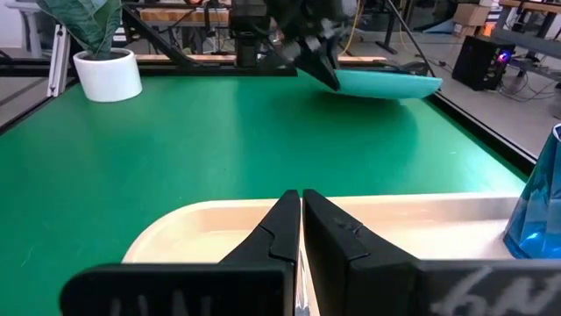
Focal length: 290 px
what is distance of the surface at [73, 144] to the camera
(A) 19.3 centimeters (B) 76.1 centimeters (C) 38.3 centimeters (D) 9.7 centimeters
C
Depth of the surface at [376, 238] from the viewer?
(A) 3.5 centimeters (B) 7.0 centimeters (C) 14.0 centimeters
B
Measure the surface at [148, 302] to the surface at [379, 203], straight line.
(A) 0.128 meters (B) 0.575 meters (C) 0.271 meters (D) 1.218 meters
C
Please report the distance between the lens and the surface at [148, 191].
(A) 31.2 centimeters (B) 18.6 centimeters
A
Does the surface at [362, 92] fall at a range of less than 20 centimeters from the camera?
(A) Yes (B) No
B
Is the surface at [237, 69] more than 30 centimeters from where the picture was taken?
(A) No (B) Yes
B
